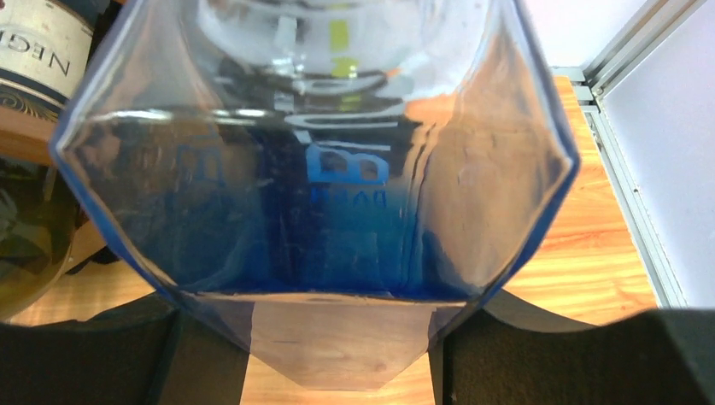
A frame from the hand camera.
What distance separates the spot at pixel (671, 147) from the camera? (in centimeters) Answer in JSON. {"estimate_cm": 38.5}
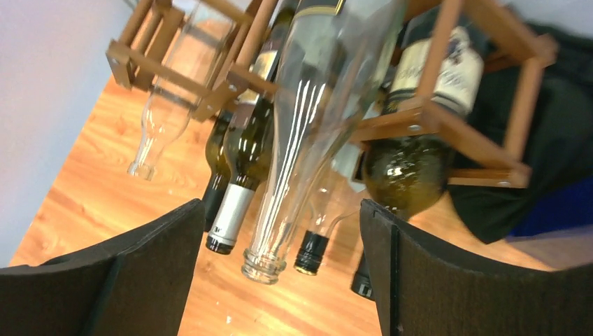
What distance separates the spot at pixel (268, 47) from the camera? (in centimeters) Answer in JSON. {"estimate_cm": 27.2}
